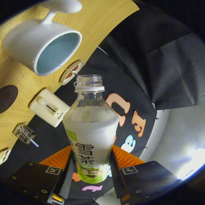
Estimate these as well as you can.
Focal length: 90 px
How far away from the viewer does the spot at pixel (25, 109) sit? 27.2 centimeters.
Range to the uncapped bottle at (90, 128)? 7.5 centimeters.
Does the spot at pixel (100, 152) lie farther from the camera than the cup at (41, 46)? Yep.
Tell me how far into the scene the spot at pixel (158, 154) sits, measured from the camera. 153.6 centimeters.
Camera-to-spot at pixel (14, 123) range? 23.0 centimeters.
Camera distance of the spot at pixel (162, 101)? 116.5 centimeters.
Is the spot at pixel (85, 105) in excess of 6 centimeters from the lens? Yep.
